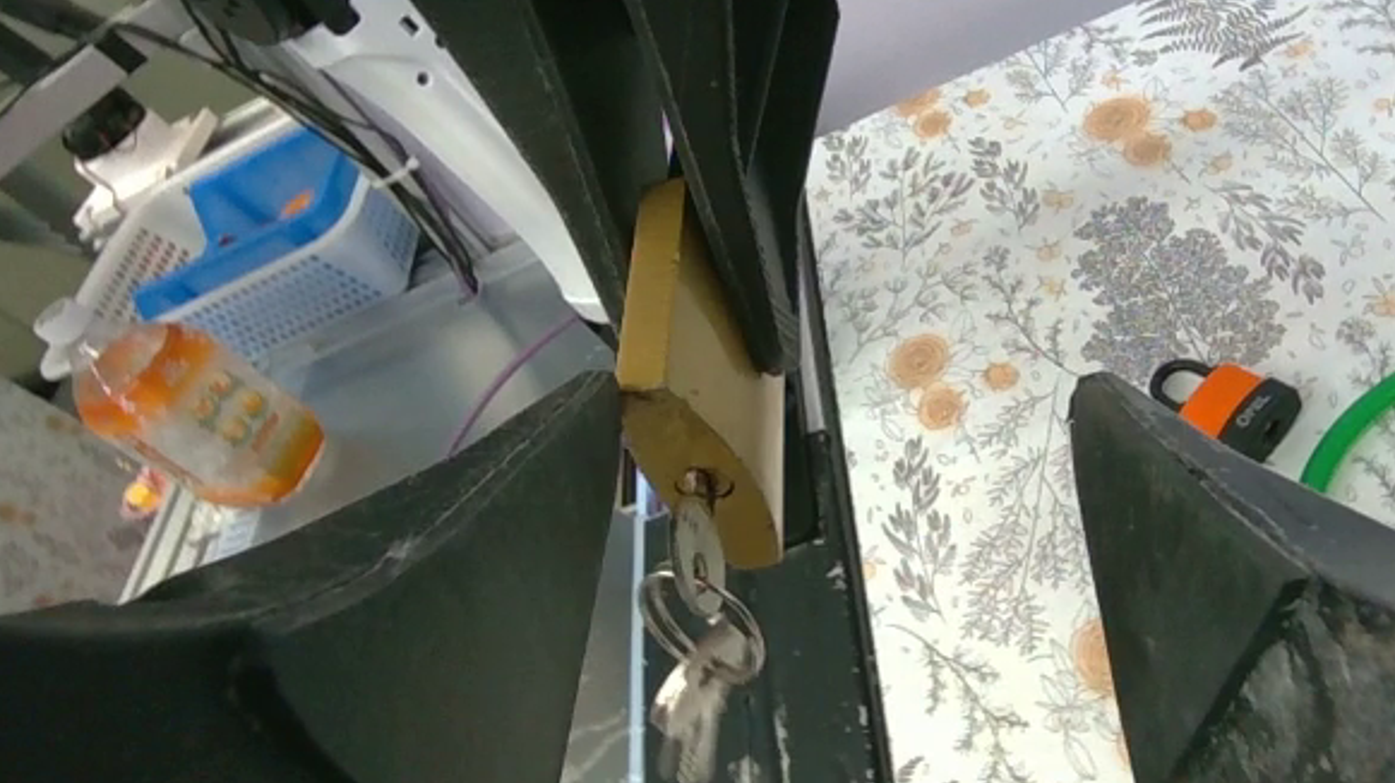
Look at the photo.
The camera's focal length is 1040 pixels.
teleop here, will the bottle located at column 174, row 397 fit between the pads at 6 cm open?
No

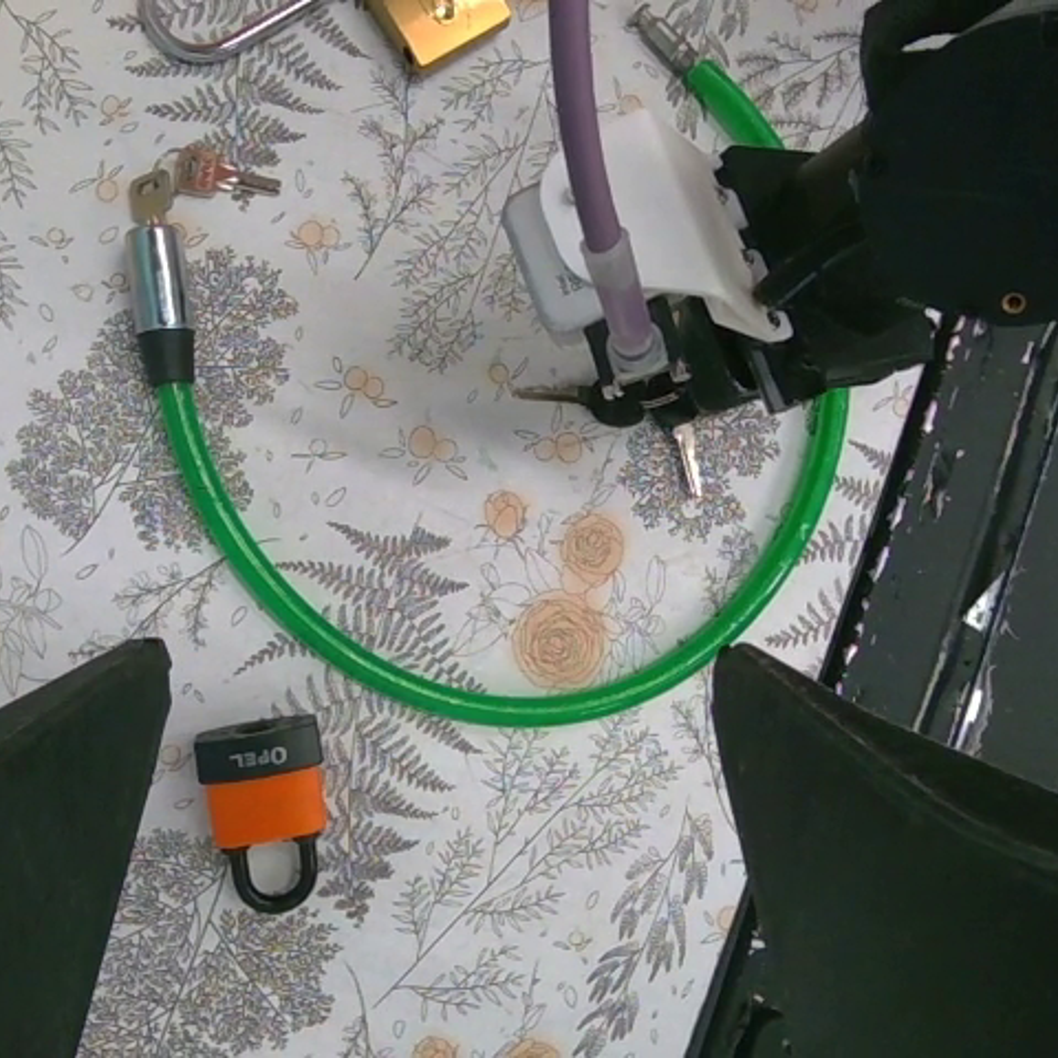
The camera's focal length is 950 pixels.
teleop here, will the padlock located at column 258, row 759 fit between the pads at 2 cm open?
No

